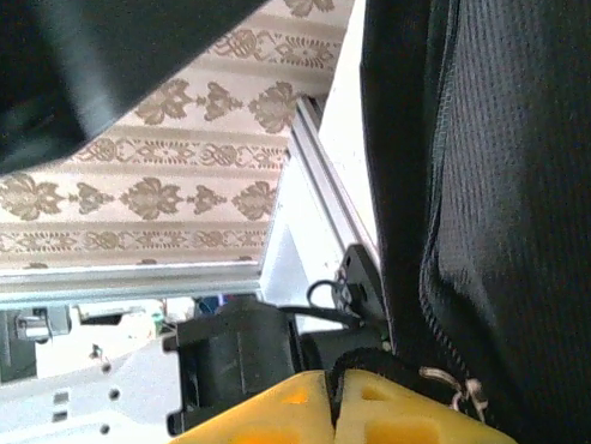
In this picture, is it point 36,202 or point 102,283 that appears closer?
point 36,202

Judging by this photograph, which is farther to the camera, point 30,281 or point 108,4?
point 30,281

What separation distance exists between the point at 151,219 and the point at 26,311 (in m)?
0.376

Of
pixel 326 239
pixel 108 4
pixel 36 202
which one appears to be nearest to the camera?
pixel 108 4

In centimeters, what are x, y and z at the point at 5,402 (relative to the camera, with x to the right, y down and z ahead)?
(-16.5, 10.3, 27.7)

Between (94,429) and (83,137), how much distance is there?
0.248 meters

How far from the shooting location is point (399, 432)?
2.78 inches

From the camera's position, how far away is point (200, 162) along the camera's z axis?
57.1 cm

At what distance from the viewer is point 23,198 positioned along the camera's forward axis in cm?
54.9

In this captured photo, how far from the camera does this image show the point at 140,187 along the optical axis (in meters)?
0.576

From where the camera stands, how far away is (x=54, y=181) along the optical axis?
543 mm

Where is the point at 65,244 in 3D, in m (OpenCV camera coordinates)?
(-0.290, 0.028, 0.609)

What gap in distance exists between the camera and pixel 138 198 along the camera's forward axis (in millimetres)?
585

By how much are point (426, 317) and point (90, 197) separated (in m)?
0.540

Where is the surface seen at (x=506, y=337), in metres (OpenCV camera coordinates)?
(0.040, 0.022, 0.086)

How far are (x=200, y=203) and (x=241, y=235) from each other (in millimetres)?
87

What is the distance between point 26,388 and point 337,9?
0.421 meters

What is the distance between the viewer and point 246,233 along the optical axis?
26.52 inches

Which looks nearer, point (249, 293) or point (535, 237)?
point (535, 237)

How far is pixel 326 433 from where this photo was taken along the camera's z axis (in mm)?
67

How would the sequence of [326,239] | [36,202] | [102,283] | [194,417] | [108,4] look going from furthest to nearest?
[102,283] > [36,202] > [326,239] > [194,417] > [108,4]

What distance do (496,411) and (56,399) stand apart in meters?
0.266

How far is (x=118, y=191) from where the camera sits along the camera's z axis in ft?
1.876
